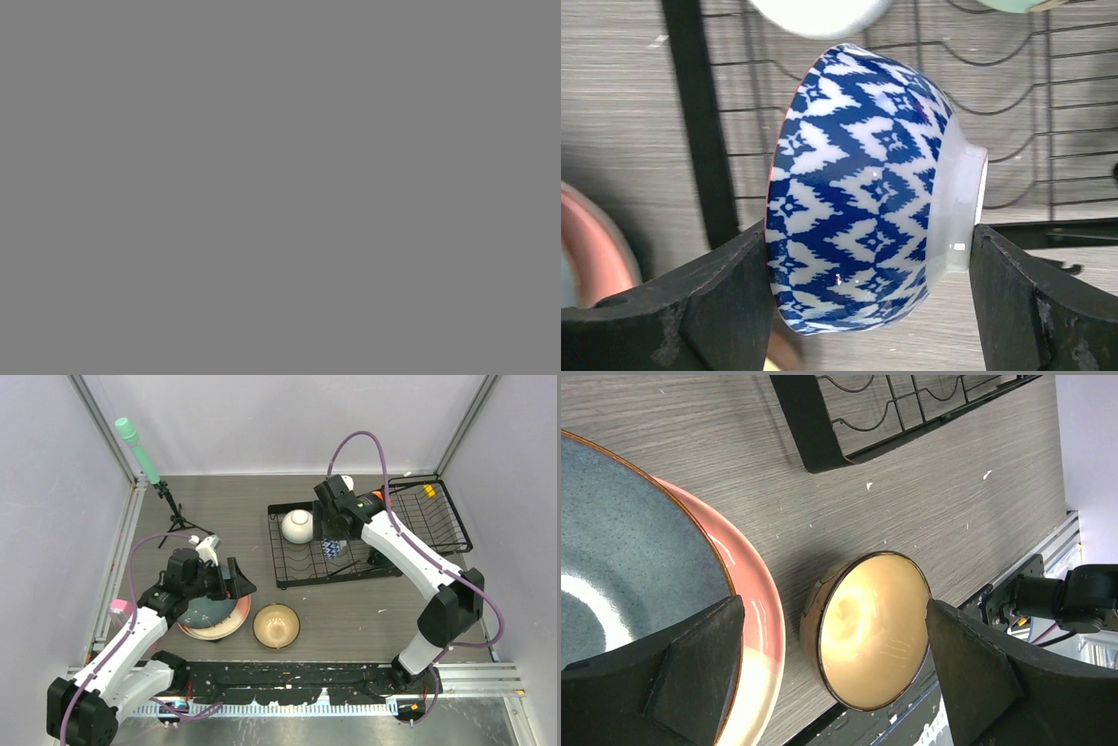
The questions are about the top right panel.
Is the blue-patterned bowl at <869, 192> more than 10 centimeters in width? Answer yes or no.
No.
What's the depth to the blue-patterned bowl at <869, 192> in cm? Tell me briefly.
About 11.6 centimeters from the camera.
